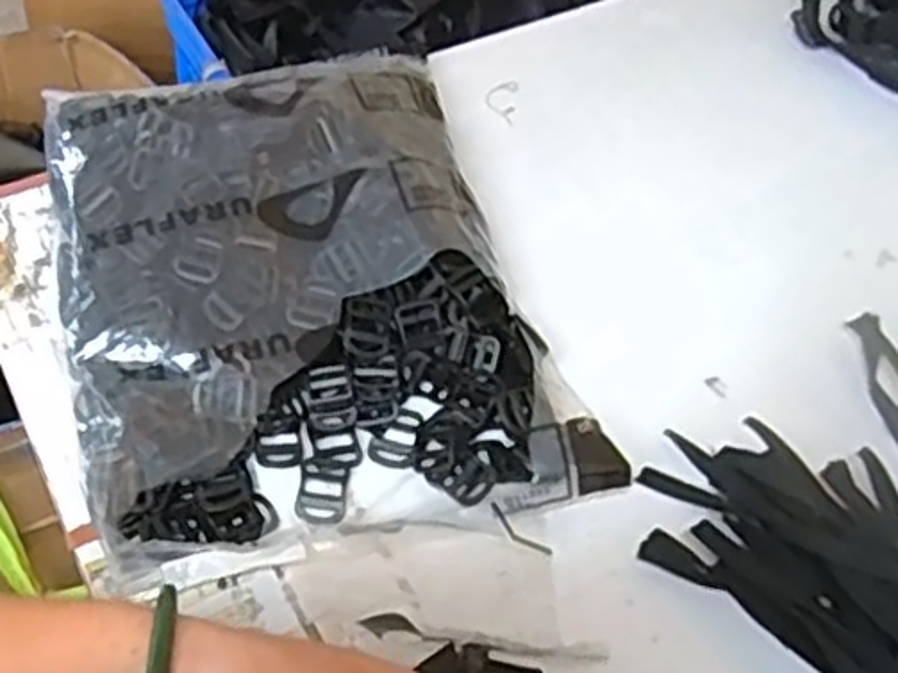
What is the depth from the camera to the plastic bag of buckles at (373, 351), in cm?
61.7
